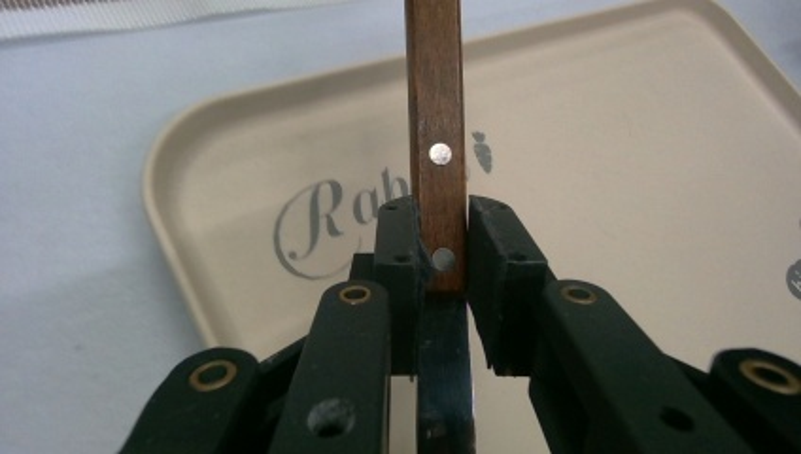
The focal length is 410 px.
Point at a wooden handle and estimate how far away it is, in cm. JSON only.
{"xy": [437, 84], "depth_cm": 9.9}
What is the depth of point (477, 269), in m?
0.09
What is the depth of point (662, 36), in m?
0.27
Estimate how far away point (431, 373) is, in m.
0.09
